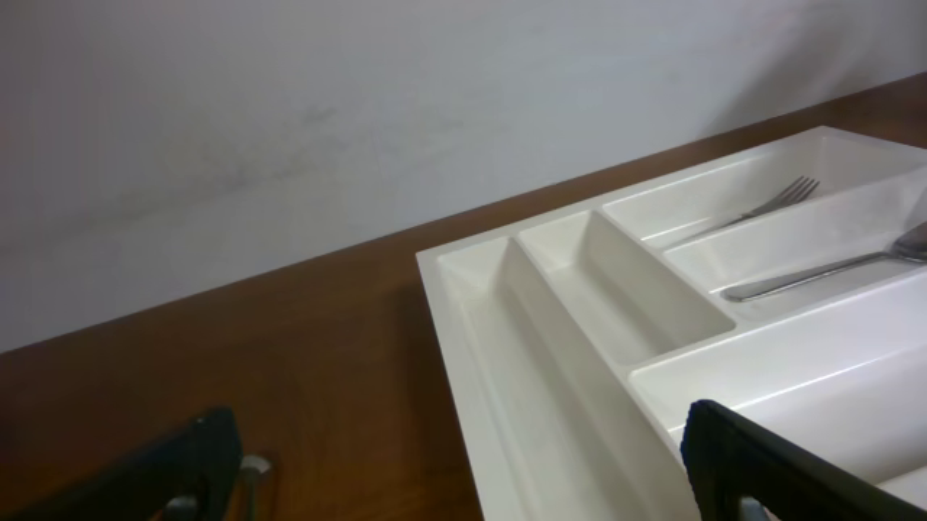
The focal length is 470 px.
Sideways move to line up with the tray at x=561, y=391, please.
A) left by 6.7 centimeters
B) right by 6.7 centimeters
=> B
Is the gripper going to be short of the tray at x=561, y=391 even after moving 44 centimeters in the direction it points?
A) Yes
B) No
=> B
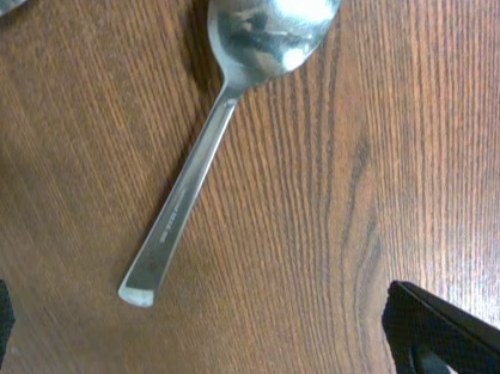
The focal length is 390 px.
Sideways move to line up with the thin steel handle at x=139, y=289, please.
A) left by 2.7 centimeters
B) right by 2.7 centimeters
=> A
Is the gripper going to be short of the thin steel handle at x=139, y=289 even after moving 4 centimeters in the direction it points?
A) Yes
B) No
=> A
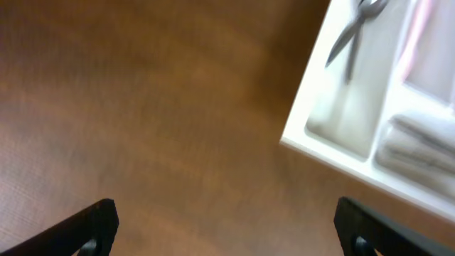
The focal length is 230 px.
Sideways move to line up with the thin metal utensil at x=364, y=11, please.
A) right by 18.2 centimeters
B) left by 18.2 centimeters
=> A
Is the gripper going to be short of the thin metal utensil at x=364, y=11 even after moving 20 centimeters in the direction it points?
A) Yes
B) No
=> A
